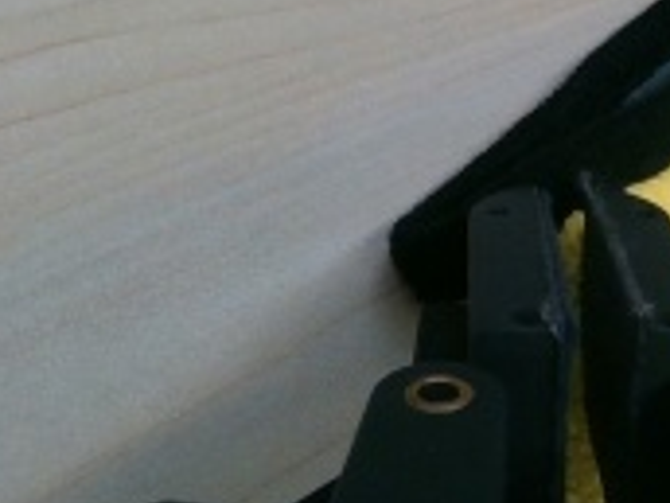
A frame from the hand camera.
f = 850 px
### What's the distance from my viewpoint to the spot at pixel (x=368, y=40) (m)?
0.133 meters.

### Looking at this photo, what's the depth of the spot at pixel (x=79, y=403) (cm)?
10.5 centimeters.

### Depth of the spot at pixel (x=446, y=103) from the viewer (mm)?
130 millimeters.

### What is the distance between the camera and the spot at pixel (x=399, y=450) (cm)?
6.4 centimeters.

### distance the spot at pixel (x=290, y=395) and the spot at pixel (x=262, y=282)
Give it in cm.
1.5 centimeters.

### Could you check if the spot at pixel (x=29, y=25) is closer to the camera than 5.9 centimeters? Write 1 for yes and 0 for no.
0

